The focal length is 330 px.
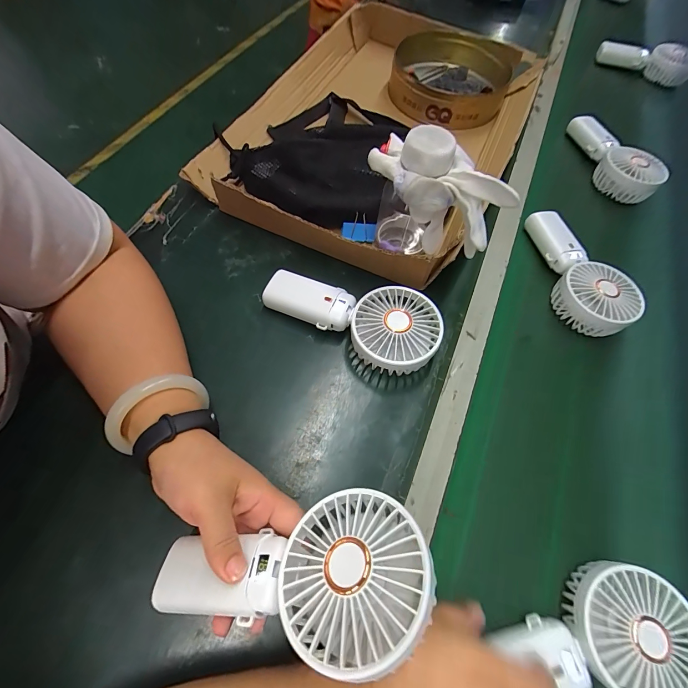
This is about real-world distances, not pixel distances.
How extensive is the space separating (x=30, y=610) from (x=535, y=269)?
614 millimetres

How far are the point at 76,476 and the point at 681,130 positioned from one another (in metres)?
1.12

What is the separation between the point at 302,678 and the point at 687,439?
0.49m

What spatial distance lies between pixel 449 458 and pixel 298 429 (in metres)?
0.15

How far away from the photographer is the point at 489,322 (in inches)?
15.29

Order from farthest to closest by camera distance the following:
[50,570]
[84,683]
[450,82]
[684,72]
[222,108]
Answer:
[222,108] > [684,72] > [450,82] > [50,570] > [84,683]

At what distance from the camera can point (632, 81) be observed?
0.69 m

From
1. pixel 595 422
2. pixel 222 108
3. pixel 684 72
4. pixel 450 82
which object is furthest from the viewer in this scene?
pixel 222 108

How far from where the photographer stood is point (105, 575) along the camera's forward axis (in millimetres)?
263

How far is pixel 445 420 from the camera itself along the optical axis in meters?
0.33

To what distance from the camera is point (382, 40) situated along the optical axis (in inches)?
23.47

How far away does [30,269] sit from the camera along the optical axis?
23.1cm

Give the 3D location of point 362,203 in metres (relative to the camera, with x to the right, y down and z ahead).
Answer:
(0.022, -0.165, 0.390)

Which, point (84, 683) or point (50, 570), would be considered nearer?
point (84, 683)

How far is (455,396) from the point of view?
345 mm

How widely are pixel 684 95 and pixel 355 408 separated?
0.96 meters

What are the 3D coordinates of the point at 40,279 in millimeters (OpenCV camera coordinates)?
(-222, -47, 243)

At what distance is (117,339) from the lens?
265 mm

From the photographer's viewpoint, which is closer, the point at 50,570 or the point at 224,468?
the point at 224,468

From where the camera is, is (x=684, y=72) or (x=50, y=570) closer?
(x=50, y=570)

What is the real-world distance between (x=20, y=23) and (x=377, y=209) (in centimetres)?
210.0

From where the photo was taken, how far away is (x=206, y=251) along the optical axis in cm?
39.4

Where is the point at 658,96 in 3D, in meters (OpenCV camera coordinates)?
(0.650, -0.511, 0.684)
